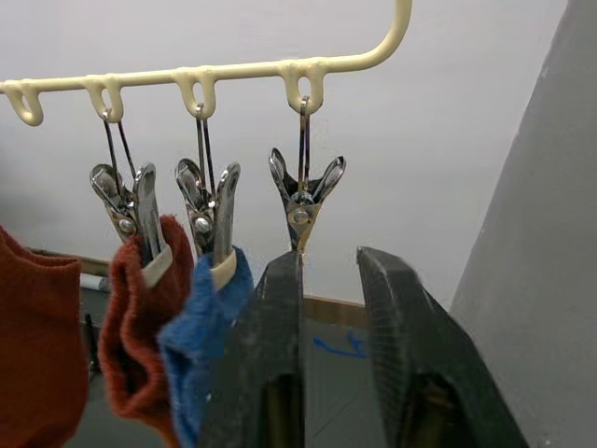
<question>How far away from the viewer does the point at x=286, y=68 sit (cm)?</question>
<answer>From the lens, the point at x=286, y=68 is about 14 cm away.</answer>
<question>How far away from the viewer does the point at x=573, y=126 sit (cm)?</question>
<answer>From the lens, the point at x=573, y=126 is about 62 cm away.</answer>
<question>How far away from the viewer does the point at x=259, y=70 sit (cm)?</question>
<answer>From the lens, the point at x=259, y=70 is about 15 cm away.</answer>
